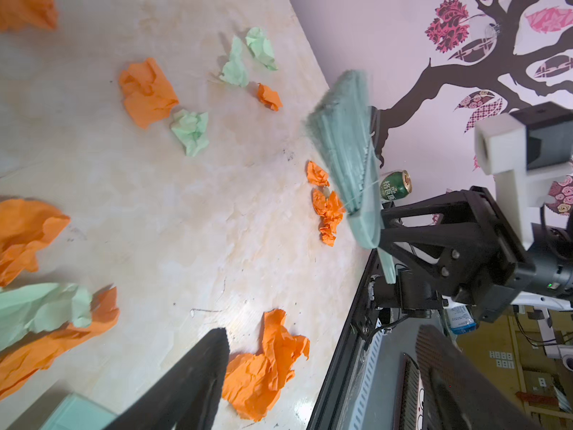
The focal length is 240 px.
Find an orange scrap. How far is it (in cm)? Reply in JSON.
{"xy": [263, 368], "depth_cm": 29.5}
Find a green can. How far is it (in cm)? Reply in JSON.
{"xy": [395, 186], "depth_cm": 54.9}
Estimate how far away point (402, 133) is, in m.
0.654
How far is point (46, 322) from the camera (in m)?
0.170
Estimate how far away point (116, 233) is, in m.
0.220
